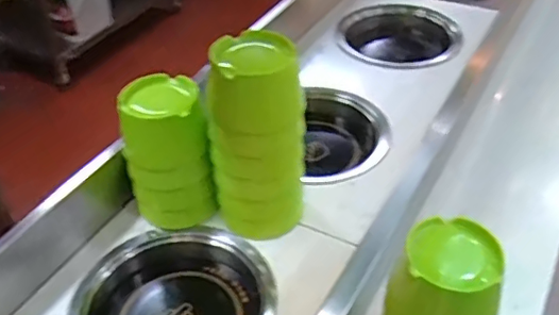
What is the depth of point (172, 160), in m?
0.695
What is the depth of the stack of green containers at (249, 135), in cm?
70.2
